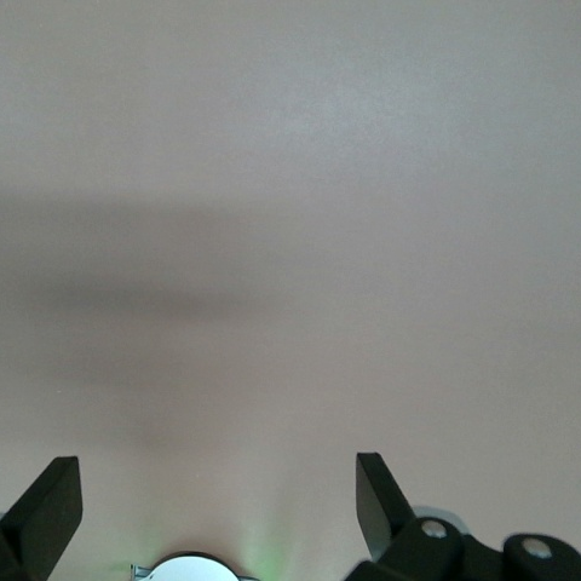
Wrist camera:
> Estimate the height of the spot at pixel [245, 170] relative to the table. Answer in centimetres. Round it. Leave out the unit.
0
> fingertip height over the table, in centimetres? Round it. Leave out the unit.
39
